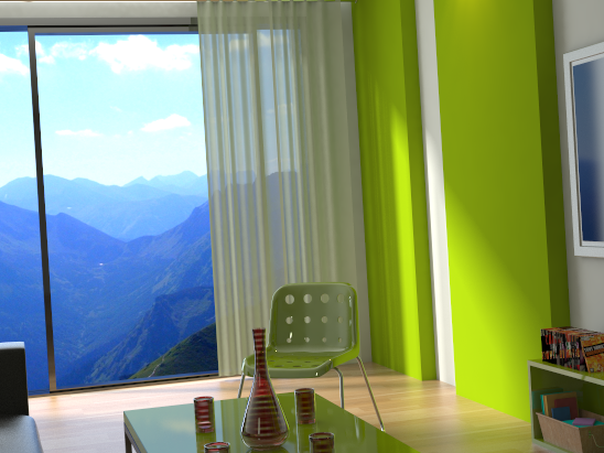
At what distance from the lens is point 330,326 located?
4840 mm

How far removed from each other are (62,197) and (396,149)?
713cm

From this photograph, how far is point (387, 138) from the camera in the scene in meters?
6.48

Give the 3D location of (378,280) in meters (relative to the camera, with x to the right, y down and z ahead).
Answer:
(0.53, 0.37, 6.81)

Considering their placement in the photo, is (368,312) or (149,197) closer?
(368,312)

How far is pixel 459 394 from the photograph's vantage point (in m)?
5.67

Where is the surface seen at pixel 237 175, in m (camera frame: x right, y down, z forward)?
(-0.44, -0.35, 6.66)

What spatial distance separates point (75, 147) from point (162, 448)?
963 cm

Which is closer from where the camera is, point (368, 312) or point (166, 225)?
point (368, 312)

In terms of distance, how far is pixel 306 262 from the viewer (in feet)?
22.1

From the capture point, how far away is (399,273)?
6430mm

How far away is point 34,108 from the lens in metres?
6.40

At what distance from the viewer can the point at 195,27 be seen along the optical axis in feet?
22.0

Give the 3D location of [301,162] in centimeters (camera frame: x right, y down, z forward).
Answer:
(0, -44, 673)

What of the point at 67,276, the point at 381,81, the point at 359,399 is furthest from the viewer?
the point at 67,276

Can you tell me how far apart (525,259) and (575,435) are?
38.8 inches

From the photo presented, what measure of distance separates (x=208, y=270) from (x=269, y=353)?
7991mm

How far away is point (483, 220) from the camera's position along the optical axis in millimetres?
5239

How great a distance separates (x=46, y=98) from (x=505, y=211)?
8.69 m

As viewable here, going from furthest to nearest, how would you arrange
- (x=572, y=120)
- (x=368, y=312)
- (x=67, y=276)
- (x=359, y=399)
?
1. (x=67, y=276)
2. (x=368, y=312)
3. (x=359, y=399)
4. (x=572, y=120)

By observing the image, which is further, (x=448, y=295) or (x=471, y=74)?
(x=448, y=295)

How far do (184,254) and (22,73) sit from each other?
10.1ft

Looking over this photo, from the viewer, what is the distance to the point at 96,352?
12576mm
